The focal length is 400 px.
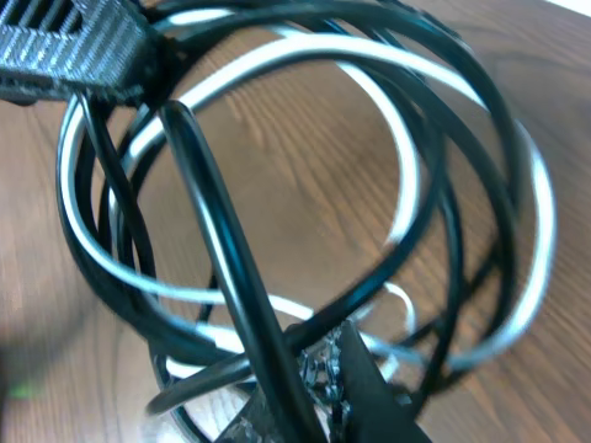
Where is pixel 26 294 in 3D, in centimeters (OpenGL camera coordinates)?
(-31.3, -8.5, -47.4)

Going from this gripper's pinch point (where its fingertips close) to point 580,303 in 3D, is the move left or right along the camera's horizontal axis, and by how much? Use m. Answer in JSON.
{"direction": "right", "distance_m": 0.201}

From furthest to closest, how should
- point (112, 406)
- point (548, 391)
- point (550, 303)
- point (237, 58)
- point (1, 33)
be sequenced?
point (237, 58) > point (112, 406) > point (550, 303) > point (548, 391) > point (1, 33)

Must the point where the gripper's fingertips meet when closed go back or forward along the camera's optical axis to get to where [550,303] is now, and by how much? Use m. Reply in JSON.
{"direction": "forward", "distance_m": 0.188}

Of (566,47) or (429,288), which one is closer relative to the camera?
(429,288)

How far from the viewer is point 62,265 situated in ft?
1.567

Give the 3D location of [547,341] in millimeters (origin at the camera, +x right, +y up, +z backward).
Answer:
(177, -84, -272)

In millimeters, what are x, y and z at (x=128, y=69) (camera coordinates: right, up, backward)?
(-37, 34, -90)

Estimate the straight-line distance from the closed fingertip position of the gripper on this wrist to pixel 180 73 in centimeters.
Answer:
7.9

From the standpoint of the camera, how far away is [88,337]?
0.412m

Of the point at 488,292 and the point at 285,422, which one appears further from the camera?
the point at 488,292

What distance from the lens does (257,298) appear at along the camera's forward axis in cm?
6.5

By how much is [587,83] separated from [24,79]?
1.442 feet

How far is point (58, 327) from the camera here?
0.432 m

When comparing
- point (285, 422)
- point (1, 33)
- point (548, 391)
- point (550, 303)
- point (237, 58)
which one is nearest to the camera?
point (285, 422)

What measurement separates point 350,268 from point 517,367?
14.6 cm

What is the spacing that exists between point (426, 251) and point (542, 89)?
20.4 cm

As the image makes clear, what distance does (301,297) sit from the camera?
0.353 metres

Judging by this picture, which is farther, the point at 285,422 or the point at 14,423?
the point at 14,423

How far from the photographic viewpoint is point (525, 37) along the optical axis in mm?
412

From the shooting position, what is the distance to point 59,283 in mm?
464

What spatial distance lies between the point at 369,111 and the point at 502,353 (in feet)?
0.898

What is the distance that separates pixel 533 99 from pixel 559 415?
0.912 ft

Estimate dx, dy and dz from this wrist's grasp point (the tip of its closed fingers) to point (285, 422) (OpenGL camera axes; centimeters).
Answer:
(-0.5, 0.4, 3.4)

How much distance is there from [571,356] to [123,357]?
37.4cm

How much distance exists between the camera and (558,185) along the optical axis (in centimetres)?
32.3

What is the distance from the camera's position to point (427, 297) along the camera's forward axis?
315 millimetres
